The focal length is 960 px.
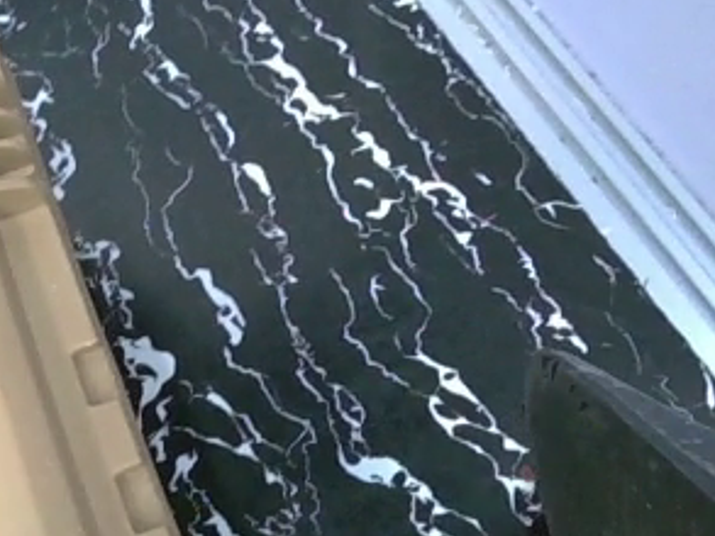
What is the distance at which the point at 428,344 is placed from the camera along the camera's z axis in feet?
1.753

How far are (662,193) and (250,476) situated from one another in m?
0.287

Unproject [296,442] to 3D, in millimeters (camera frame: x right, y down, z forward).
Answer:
(-34, 94, 516)

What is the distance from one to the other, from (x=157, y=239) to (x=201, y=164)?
0.183ft

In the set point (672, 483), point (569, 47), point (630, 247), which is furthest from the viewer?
point (569, 47)

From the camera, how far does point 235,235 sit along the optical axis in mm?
566

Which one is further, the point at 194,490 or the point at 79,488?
the point at 194,490

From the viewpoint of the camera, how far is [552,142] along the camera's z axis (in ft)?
1.921

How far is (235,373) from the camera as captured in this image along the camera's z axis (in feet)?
1.746

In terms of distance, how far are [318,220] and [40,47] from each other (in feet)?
0.767

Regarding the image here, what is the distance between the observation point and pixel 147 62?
2.024 ft

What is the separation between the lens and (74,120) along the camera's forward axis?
60.3 centimetres

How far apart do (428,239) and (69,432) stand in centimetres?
28.2

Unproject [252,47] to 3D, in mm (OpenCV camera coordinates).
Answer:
(-69, -144, 617)

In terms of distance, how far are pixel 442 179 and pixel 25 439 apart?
332mm

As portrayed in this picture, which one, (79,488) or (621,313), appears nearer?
(79,488)

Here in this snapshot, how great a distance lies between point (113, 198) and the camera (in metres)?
0.579

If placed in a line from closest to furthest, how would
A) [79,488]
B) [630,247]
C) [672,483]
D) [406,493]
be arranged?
1. [672,483]
2. [79,488]
3. [406,493]
4. [630,247]

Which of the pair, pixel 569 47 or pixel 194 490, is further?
pixel 569 47

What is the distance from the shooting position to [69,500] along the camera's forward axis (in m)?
0.299

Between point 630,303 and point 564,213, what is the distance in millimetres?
63

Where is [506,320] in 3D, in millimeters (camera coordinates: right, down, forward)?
(80, 29, 538)

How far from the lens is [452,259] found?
0.554 m
